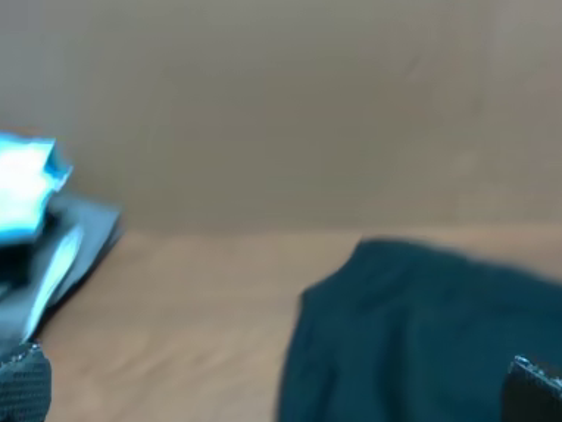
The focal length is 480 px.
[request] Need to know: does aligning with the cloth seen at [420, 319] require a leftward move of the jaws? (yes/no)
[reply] no
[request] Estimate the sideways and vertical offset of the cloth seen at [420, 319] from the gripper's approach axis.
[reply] 13.5 cm to the right, then 23.2 cm down
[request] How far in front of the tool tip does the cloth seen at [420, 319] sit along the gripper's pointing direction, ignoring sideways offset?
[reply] 29.7 cm
